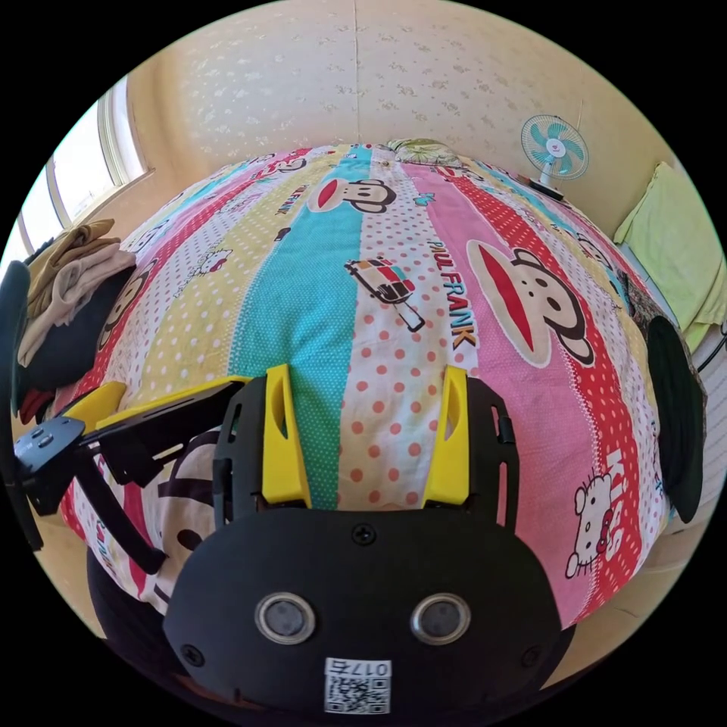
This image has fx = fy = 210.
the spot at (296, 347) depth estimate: 14cm
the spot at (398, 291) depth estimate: 17cm
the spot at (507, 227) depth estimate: 24cm
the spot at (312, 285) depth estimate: 17cm
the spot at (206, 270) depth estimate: 19cm
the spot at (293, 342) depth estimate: 14cm
